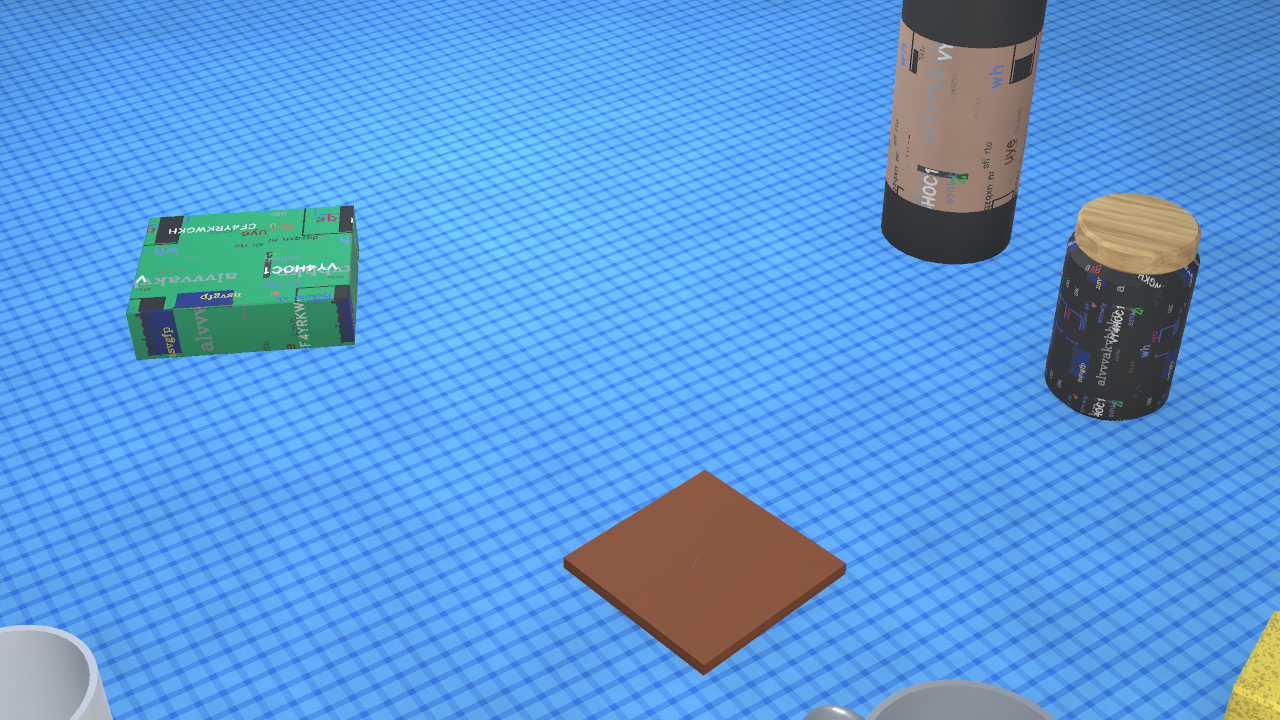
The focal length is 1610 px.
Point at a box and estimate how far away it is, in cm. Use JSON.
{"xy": [245, 283], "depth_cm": 98.6}
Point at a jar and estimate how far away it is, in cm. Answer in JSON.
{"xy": [1122, 306], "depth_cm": 87.8}
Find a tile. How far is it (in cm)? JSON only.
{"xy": [704, 570], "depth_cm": 82.0}
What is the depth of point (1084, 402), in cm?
92.2
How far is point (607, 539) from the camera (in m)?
0.84
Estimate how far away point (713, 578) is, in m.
0.81
